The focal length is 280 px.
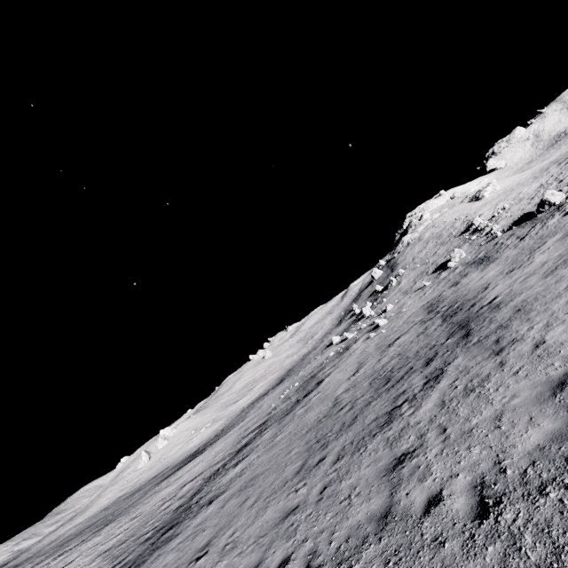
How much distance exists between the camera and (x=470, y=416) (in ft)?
24.3

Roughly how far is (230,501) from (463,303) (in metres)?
16.9

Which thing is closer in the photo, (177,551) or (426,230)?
(177,551)

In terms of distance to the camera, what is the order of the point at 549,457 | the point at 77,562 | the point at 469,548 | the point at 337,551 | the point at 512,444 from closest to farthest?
the point at 469,548 < the point at 549,457 < the point at 512,444 < the point at 337,551 < the point at 77,562

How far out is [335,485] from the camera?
8594 millimetres

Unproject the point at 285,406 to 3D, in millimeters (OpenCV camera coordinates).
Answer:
(120, 11071, 25578)

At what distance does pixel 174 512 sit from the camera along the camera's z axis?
17469 millimetres

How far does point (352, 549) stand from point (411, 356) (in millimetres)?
10665

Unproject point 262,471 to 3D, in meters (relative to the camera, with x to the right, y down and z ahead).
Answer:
(-1.07, 9.24, 13.98)

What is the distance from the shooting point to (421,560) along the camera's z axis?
482 centimetres

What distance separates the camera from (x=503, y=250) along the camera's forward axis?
2392cm

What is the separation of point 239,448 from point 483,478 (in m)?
20.5

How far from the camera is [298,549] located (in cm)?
709

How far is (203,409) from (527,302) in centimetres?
8128

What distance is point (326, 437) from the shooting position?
41.2 feet

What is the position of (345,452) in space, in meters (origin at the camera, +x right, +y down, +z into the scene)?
(2.20, 6.01, 10.15)

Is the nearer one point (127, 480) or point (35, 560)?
point (35, 560)

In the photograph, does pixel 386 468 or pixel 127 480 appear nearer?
pixel 386 468

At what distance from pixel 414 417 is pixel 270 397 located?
115 feet

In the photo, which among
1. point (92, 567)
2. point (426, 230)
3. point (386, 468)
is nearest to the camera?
point (386, 468)

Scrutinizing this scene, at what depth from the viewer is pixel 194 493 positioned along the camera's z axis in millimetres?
18391

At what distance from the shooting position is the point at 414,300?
31.4 m

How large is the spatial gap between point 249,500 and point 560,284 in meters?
15.2
